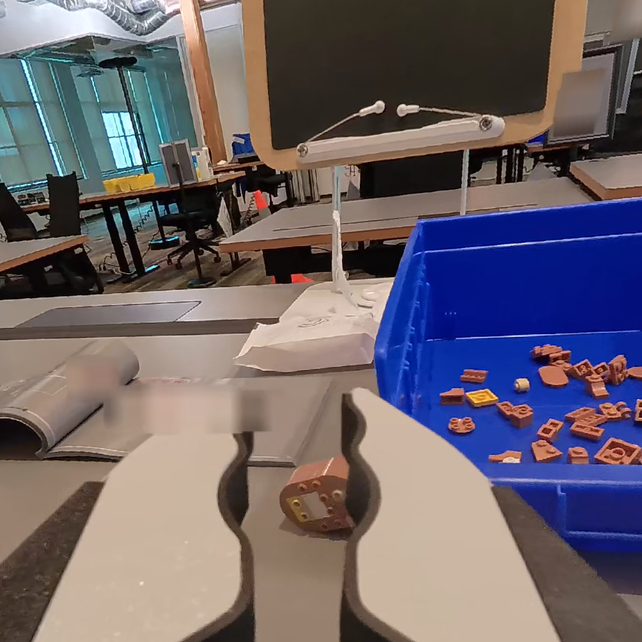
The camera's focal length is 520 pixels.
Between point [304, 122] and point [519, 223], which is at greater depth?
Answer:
point [304, 122]
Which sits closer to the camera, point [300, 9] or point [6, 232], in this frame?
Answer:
Point [300, 9] is closer to the camera.
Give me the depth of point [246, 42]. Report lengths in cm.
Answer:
Close to 65.4 cm.
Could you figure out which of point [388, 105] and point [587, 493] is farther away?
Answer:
Point [388, 105] is deeper.
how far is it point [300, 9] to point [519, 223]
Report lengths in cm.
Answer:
approx 35.5 cm
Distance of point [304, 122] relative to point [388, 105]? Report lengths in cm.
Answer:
Around 9.5 cm.
